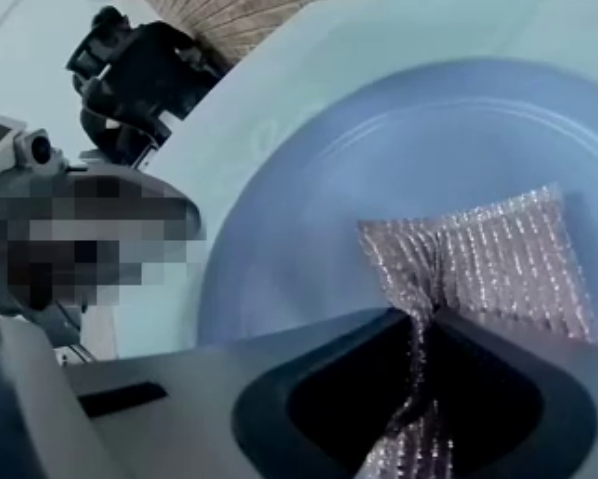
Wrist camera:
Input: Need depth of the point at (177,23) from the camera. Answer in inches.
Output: 66.9 inches
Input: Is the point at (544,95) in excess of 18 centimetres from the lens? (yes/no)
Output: no
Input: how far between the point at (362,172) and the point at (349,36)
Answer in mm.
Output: 237 millimetres
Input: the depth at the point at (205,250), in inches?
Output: 10.5 inches
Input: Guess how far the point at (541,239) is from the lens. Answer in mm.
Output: 84 millimetres
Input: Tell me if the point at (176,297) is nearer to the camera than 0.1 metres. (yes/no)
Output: no
